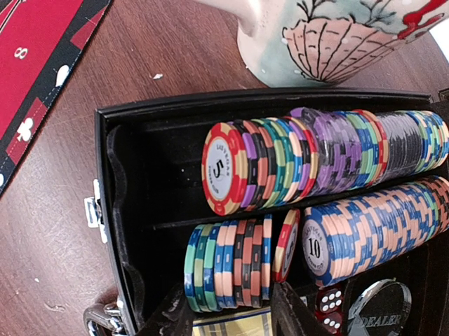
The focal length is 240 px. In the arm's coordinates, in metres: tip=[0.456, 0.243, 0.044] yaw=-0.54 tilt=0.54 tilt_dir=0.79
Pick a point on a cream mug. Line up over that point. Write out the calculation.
Cream mug: pixel (295, 42)
Going straight down, the gripper lands at: (231, 293)
Error right in the picture ≈ 0.025 m
Error up in the picture ≈ 0.102 m
Picture right, in the arm's axes = (cos(yaw), sin(yaw)) = (cos(-0.54), sin(-0.54)) = (0.858, -0.514)
Picture up, in the arm's axes = (-sin(yaw), cos(yaw)) = (0.514, 0.858)
Move = error right × picture right + error up × picture up = 0.025 × (0.858, -0.514) + 0.102 × (0.514, 0.858) = (0.074, 0.075) m
Goal = tip + move = (0.456, 0.243) + (0.074, 0.075) = (0.530, 0.318) m
Length of the move = √(0.074² + 0.075²) = 0.105 m
Lined up to begin with (within 0.02 m)? 0.105 ≥ 0.02, so no
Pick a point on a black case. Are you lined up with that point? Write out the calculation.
Black case: pixel (150, 141)
Going straight down, the gripper lands at: (231, 293)
Error right in the picture ≈ -0.036 m
Error up in the picture ≈ 0.067 m
Picture right, in the arm's axes = (cos(yaw), sin(yaw)) = (cos(-0.54), sin(-0.54)) = (0.858, -0.514)
Picture up, in the arm's axes = (-sin(yaw), cos(yaw)) = (0.514, 0.858)
Move = error right × picture right + error up × picture up = -0.036 × (0.858, -0.514) + 0.067 × (0.514, 0.858) = (0.004, 0.076) m
Goal = tip + move = (0.456, 0.243) + (0.004, 0.076) = (0.460, 0.319) m
Length of the move = √(0.004² + 0.076²) = 0.076 m
Lined up (within 0.02 m)? 0.076 ≥ 0.02, so no
